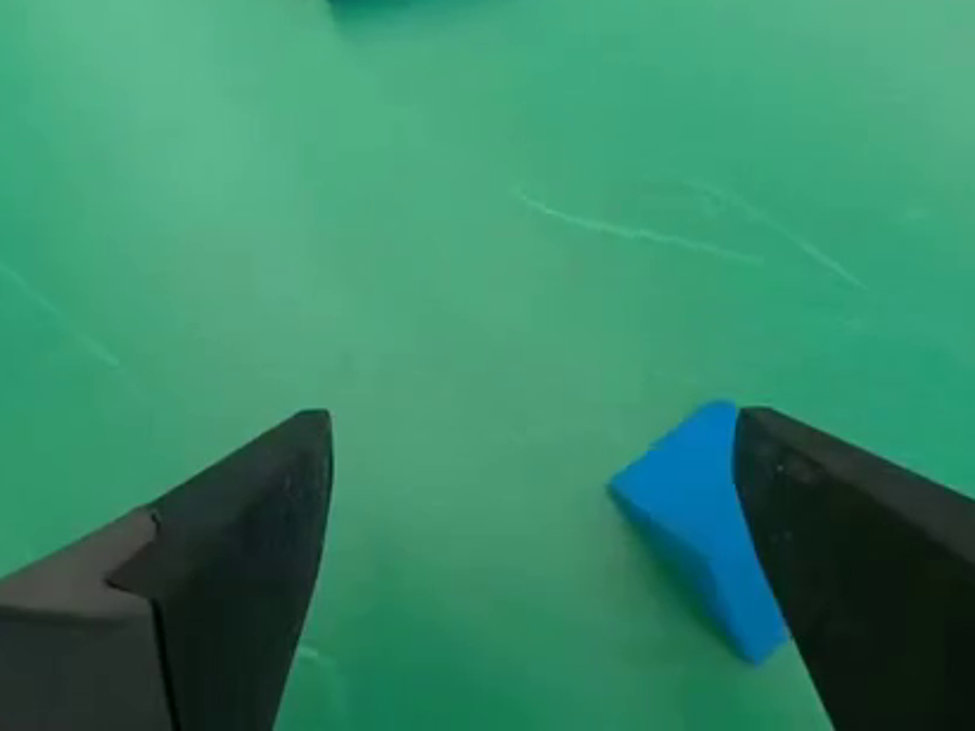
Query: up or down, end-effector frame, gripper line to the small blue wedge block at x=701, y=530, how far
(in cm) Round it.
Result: 3cm down
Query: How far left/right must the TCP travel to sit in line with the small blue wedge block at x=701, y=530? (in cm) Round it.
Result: 3cm right
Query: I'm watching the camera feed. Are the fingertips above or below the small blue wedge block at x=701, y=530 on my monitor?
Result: above
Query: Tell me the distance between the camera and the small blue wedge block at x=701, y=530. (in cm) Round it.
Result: 13cm
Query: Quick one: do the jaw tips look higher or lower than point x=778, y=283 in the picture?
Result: lower
